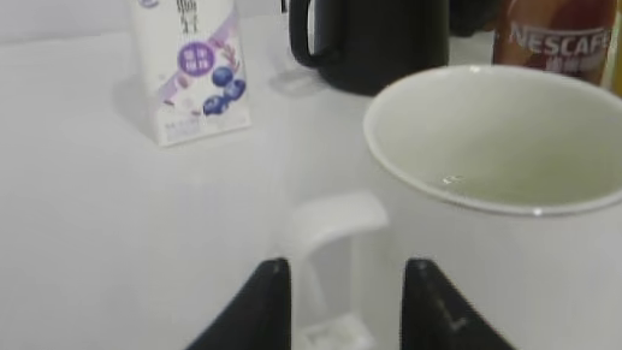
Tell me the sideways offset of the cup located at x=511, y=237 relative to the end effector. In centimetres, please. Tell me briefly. 4 cm right, more or less.
